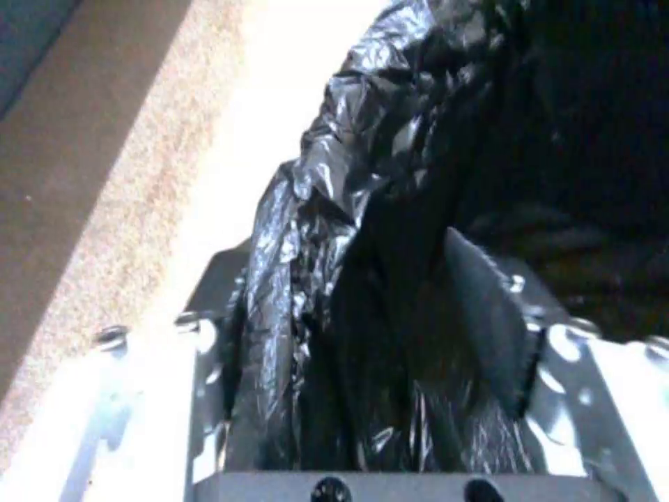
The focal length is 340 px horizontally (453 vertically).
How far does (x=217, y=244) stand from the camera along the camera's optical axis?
0.412 meters

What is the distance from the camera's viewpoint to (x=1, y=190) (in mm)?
458

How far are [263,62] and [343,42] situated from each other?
126 mm

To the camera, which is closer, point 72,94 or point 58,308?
point 58,308

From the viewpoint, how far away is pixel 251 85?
0.505 m

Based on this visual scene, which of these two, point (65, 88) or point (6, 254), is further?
point (65, 88)

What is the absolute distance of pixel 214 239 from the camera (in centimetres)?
41.5

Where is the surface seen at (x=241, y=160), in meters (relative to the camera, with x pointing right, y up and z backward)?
(-0.123, 0.089, -0.456)

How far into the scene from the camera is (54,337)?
0.386 meters

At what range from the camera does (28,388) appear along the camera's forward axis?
368mm

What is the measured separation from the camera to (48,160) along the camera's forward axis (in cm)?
47.4

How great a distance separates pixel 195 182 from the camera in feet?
1.476

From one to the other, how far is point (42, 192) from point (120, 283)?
0.175m

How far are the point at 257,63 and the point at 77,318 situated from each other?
1.166 ft

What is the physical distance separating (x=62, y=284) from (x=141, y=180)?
0.133 m

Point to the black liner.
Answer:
[335, 231]

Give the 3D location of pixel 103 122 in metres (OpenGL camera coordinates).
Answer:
(-0.340, 0.140, -0.497)
